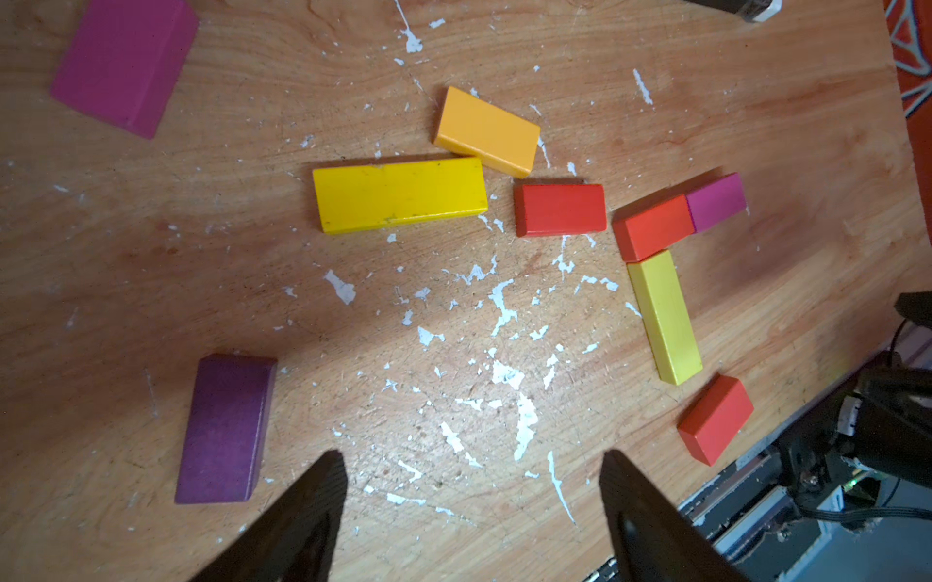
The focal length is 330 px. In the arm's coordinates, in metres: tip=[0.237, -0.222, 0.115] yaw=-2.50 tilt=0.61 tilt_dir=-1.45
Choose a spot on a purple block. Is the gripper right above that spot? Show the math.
Purple block: at (224, 428)
Going straight down, the gripper lands at: (414, 383)
Offset right in the picture ≈ -0.089 m
Offset up in the picture ≈ -0.009 m
Picture right, in the arm's axes = (cos(yaw), sin(yaw)) = (cos(-2.50), sin(-2.50)) = (-0.801, -0.598)
Picture up, in the arm's axes = (-sin(yaw), cos(yaw)) = (0.598, -0.801)
Move = offset right · picture right + offset up · picture up = -0.089 · (-0.801, -0.598) + (-0.009) · (0.598, -0.801) = (0.066, 0.060) m
Goal = tip + move = (0.237, -0.222) + (0.066, 0.060) = (0.303, -0.162) m
Distance to move = √(0.066² + 0.060²) = 0.089 m
Lined up (within 0.02 m)? 0.089 ≥ 0.02, so no
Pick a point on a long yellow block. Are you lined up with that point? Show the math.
Long yellow block: at (399, 195)
Going straight down, the gripper lands at: (414, 383)
Offset right in the picture ≈ -0.013 m
Offset up in the picture ≈ 0.097 m
Picture right, in the arm's axes = (cos(yaw), sin(yaw)) = (cos(-2.50), sin(-2.50)) = (-0.801, -0.598)
Picture up, in the arm's axes = (-sin(yaw), cos(yaw)) = (0.598, -0.801)
Move = offset right · picture right + offset up · picture up = -0.013 · (-0.801, -0.598) + 0.097 · (0.598, -0.801) = (0.068, -0.070) m
Goal = tip + move = (0.237, -0.222) + (0.068, -0.070) = (0.305, -0.292) m
Distance to move = √(0.068² + (-0.070)²) = 0.098 m
Lined up (within 0.02 m)? 0.098 ≥ 0.02, so no
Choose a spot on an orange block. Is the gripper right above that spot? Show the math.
Orange block: at (486, 132)
Going straight down, the gripper lands at: (414, 383)
Offset right in the picture ≈ 0.037 m
Offset up in the picture ≈ 0.136 m
Picture right, in the arm's axes = (cos(yaw), sin(yaw)) = (cos(-2.50), sin(-2.50)) = (-0.801, -0.598)
Picture up, in the arm's axes = (-sin(yaw), cos(yaw)) = (0.598, -0.801)
Move = offset right · picture right + offset up · picture up = 0.037 · (-0.801, -0.598) + 0.136 · (0.598, -0.801) = (0.052, -0.131) m
Goal = tip + move = (0.237, -0.222) + (0.052, -0.131) = (0.289, -0.353) m
Distance to move = √(0.052² + (-0.131)²) = 0.141 m
Lined up (within 0.02 m)? 0.141 ≥ 0.02, so no
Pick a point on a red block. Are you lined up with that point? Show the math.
Red block: at (559, 209)
Going straight down, the gripper lands at: (414, 383)
Offset right in the picture ≈ 0.085 m
Offset up in the picture ≈ 0.097 m
Picture right, in the arm's axes = (cos(yaw), sin(yaw)) = (cos(-2.50), sin(-2.50)) = (-0.801, -0.598)
Picture up, in the arm's axes = (-sin(yaw), cos(yaw)) = (0.598, -0.801)
Move = offset right · picture right + offset up · picture up = 0.085 · (-0.801, -0.598) + 0.097 · (0.598, -0.801) = (-0.010, -0.129) m
Goal = tip + move = (0.237, -0.222) + (-0.010, -0.129) = (0.227, -0.351) m
Distance to move = √((-0.010)² + (-0.129)²) = 0.129 m
Lined up (within 0.02 m)? 0.129 ≥ 0.02, so no
